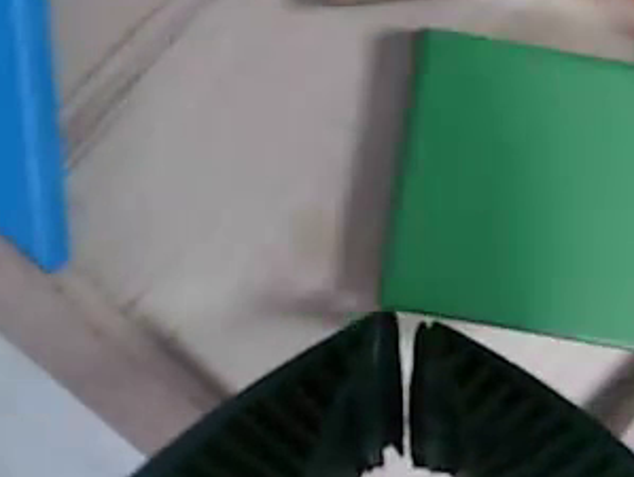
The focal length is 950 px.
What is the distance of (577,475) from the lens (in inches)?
3.65

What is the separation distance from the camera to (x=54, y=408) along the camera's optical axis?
0.14m

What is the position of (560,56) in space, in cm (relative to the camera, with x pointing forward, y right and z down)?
(11.3, 3.0, -2.2)

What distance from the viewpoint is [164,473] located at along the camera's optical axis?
3.87 inches

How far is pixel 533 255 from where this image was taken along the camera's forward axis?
0.12 m

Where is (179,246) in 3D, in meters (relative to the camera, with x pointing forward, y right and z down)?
(0.130, -0.018, 0.001)

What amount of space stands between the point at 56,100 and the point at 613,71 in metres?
0.07

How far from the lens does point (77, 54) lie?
127mm

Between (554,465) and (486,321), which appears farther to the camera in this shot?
(486,321)

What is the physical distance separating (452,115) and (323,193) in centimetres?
2.1

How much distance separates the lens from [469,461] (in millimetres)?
98

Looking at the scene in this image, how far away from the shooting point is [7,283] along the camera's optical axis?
5.12 inches

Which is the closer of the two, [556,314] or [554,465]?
[554,465]

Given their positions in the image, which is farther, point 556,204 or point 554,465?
point 556,204

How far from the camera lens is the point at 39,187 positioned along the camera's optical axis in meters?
0.12

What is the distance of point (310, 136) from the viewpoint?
0.412ft

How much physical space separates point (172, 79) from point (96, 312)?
32 mm

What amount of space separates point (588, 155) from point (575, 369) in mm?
31

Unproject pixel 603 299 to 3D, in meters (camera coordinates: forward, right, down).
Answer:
(0.117, 0.036, 0.008)
